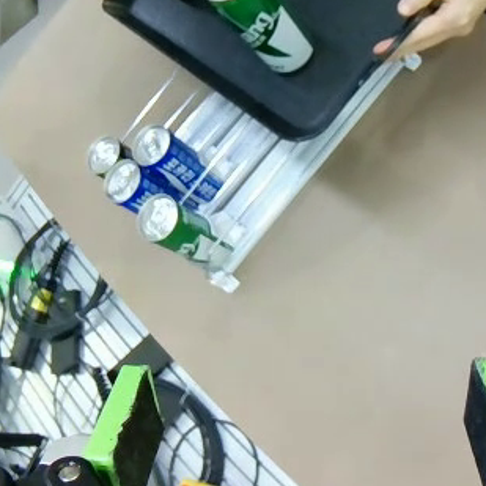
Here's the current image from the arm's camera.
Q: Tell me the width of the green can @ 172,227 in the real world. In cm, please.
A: 4.6 cm
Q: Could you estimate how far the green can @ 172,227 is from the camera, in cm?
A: 58.1 cm
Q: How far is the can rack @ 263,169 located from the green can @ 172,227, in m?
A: 0.180 m
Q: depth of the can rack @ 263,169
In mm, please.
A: 728 mm
